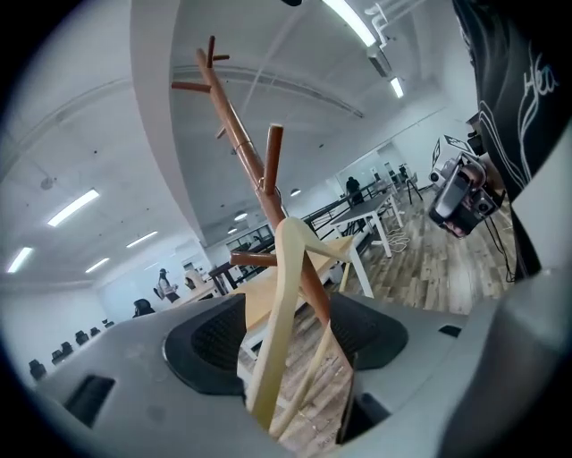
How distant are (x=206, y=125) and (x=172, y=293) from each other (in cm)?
402.5

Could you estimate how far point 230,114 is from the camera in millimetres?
190

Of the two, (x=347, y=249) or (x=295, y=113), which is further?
(x=295, y=113)

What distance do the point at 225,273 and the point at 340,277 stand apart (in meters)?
1.539

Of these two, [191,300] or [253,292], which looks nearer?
[253,292]

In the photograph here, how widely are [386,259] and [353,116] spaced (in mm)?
4416

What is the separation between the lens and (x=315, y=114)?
2.792m

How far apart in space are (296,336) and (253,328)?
0.967 m

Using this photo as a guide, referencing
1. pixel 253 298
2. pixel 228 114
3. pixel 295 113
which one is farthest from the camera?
pixel 295 113

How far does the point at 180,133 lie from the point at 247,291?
2773mm

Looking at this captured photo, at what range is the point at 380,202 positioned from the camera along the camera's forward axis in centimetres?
188.2

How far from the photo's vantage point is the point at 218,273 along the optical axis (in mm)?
1322

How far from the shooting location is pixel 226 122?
0.193 metres

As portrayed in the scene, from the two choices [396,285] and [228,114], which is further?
[396,285]

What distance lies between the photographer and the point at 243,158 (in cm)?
19.4

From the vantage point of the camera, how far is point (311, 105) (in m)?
2.436

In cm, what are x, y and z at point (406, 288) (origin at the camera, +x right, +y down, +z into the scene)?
(115.9, 59.1, 100.4)

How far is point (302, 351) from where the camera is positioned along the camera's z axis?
3.199 feet

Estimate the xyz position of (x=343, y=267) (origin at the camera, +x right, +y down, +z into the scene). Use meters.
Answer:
(0.920, 0.654, 2.083)

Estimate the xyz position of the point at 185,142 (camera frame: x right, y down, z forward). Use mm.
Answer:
(-1926, -1615, 1925)

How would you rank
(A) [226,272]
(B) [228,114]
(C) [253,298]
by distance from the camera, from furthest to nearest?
1. (A) [226,272]
2. (C) [253,298]
3. (B) [228,114]

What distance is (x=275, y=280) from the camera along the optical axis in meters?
0.982

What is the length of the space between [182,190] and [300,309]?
233.1 centimetres
